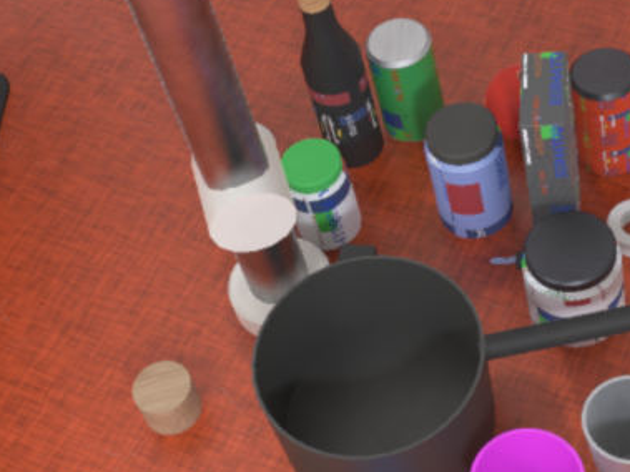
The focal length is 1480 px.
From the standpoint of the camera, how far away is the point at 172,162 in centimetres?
158.0

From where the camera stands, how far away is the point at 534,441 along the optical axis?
122.3 centimetres

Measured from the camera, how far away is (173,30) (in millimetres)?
1105

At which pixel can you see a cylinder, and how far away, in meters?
(167, 398), 1.358 meters

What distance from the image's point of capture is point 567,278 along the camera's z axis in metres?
1.273

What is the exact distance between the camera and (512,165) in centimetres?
148.6

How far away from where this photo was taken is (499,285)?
1.406 m

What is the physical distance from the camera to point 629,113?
138.2 centimetres

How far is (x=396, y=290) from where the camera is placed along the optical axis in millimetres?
1345

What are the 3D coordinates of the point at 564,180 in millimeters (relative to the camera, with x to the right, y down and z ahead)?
(221, -49, 1317)

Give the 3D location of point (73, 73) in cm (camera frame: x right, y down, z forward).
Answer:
(-27.5, -18.5, 168.8)

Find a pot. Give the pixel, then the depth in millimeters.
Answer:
(398, 378), 1365 millimeters

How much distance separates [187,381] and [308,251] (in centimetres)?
17.5

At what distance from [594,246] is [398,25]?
32.1cm
